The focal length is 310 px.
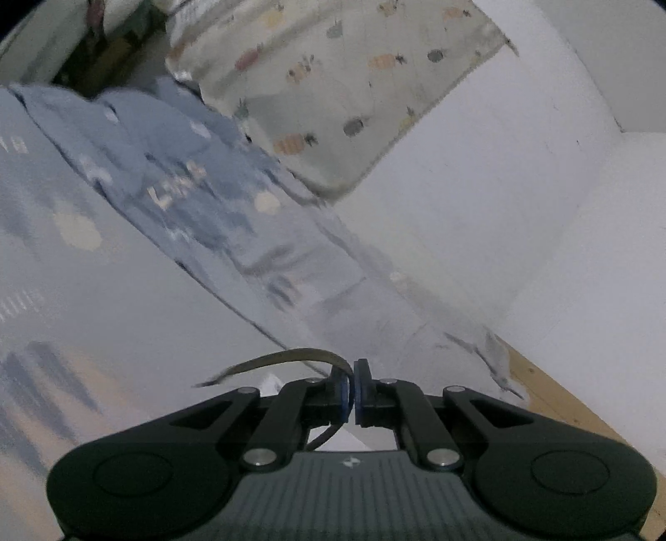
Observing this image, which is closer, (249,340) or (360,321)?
(249,340)

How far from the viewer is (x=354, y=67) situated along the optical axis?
1.11 metres

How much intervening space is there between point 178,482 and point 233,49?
149.4 centimetres

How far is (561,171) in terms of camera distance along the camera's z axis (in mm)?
1446

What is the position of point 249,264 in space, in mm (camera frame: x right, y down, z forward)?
(-226, -59, 671)

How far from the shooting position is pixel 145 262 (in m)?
0.39

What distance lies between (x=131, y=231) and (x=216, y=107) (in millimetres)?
949

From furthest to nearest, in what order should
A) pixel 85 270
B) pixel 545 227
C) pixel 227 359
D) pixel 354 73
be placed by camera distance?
1. pixel 545 227
2. pixel 354 73
3. pixel 227 359
4. pixel 85 270

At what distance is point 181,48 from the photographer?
903 mm

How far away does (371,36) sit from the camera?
1.07 meters

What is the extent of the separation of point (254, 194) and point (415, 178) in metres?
0.80

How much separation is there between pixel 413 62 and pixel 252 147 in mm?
849

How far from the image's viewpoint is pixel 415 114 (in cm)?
123.0

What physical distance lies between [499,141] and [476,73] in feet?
1.27

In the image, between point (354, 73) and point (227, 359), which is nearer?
point (227, 359)

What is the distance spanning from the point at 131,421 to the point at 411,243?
1.34 m

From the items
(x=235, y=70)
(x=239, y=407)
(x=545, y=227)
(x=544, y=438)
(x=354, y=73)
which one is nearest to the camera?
(x=544, y=438)

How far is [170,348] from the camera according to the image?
0.31 metres

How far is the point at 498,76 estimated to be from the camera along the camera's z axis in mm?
1225

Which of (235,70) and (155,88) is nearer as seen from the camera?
(155,88)

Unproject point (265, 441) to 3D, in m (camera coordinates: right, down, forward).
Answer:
(-0.019, 0.034, 0.063)

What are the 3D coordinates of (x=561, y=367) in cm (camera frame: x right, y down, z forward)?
(91.4, 33.2, 109.8)

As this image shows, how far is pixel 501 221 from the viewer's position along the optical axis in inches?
57.79
